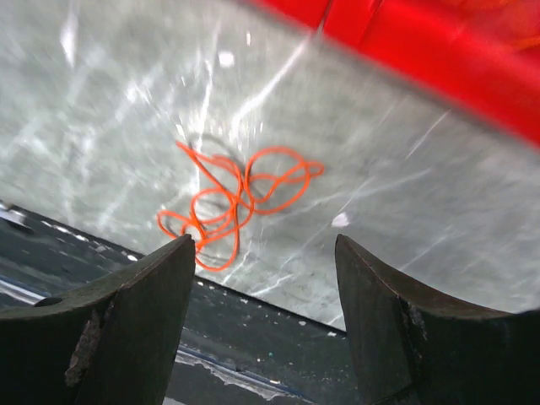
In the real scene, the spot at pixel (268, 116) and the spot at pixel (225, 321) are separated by 14cm, point to point.
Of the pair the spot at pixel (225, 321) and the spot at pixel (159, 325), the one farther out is the spot at pixel (225, 321).
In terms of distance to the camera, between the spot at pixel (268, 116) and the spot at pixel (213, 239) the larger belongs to the spot at pixel (213, 239).
